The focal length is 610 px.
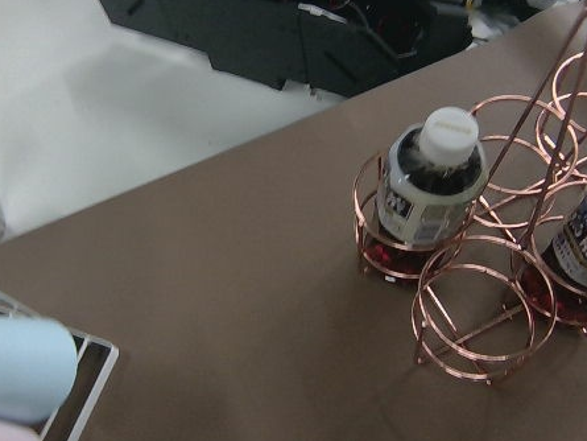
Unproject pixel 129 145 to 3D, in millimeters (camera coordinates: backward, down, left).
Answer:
(-700, -86, 188)

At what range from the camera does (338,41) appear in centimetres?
64.1

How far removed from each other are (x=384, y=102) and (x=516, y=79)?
0.14m

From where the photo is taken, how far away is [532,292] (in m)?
0.48

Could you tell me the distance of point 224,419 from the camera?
0.51m

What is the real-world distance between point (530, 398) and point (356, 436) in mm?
138

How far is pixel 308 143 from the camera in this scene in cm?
62.6

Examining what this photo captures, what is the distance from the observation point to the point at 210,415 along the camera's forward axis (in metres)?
0.52

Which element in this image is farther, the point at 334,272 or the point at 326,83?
the point at 326,83

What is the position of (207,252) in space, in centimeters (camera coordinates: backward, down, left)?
(-58.7, 3.1, 8.2)

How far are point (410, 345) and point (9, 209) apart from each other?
1.498 ft

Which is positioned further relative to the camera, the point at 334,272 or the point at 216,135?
the point at 216,135

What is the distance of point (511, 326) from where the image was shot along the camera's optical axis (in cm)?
50.2

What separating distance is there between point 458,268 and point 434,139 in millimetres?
189

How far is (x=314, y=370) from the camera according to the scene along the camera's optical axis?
52.2 cm

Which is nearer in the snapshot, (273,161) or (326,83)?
(273,161)

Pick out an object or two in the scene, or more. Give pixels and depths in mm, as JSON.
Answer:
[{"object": "basket", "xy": [480, 324], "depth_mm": 509}]

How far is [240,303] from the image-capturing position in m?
0.56
